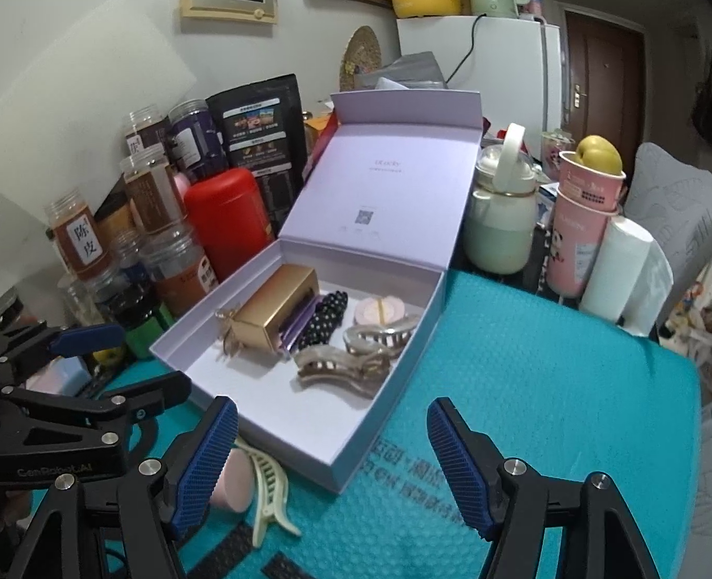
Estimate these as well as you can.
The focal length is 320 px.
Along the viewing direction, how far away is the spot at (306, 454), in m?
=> 0.185
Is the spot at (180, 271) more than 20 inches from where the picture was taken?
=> No.
